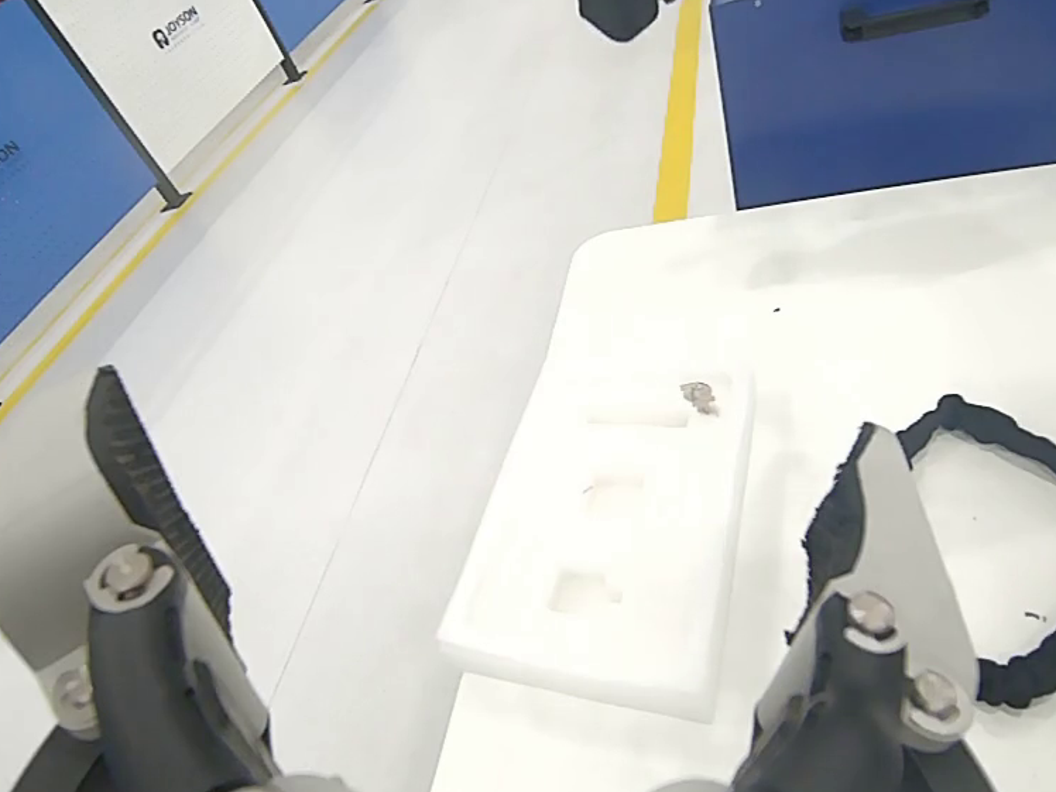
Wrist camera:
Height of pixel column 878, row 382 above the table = 0.0 cm
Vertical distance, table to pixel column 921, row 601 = 37.5 cm
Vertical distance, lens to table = 47.3 cm
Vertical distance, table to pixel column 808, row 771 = 39.6 cm
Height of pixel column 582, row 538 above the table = 2.4 cm
